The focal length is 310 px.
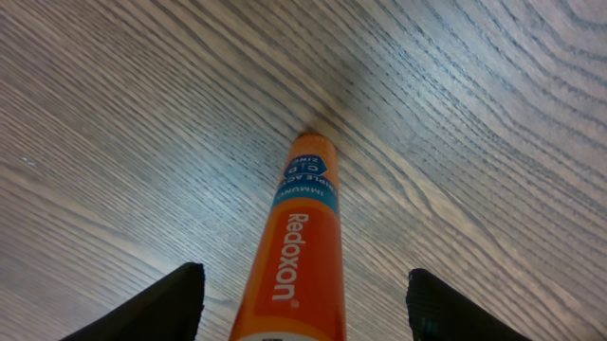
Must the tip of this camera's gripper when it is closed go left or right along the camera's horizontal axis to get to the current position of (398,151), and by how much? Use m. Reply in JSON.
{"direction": "right", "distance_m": 0.053}

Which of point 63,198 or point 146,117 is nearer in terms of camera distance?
point 146,117

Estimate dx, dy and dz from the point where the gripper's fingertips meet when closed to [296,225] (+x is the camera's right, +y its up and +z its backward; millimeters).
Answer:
(-2, 17, -2)

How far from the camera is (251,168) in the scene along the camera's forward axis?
181 millimetres

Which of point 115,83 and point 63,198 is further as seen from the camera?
point 63,198

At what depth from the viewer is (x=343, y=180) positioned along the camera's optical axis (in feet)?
0.59

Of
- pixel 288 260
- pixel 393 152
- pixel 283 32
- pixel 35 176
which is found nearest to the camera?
pixel 288 260

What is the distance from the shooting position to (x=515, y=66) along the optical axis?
147 millimetres

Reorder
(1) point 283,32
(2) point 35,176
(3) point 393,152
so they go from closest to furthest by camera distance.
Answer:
1. (1) point 283,32
2. (3) point 393,152
3. (2) point 35,176

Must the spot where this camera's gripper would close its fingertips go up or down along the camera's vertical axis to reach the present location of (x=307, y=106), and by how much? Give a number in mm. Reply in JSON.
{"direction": "up", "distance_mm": 68}

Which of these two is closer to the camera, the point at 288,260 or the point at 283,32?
the point at 288,260

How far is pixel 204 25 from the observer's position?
15.0cm

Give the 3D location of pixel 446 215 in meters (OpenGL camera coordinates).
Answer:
(0.085, -0.026, -0.184)

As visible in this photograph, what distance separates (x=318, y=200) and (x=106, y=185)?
0.507ft

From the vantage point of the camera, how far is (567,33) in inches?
5.49

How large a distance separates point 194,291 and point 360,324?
0.576ft

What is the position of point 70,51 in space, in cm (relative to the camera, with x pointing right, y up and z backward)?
(-12.3, 6.3, -16.1)

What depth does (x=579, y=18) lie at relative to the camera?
0.448 ft

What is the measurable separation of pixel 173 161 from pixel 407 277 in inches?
6.60

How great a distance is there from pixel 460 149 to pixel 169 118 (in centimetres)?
16.1

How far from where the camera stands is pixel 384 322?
22.6cm

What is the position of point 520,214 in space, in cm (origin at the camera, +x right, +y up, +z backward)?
(12.7, -2.5, -18.0)

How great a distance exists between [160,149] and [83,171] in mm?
57

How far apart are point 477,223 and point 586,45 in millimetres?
103

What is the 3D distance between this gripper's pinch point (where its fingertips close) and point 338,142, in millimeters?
92

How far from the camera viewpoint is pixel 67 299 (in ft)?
0.80

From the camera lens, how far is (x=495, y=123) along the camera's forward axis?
159mm
